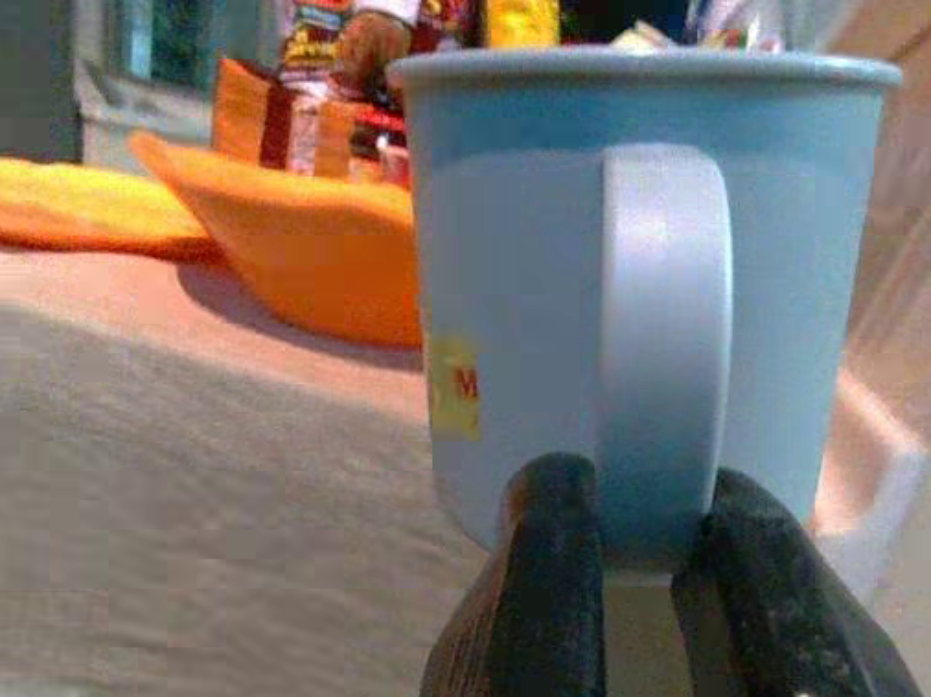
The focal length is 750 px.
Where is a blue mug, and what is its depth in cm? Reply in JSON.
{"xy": [617, 276], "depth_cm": 8.2}
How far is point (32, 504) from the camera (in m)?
0.28
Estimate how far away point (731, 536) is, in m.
0.08
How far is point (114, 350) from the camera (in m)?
0.25
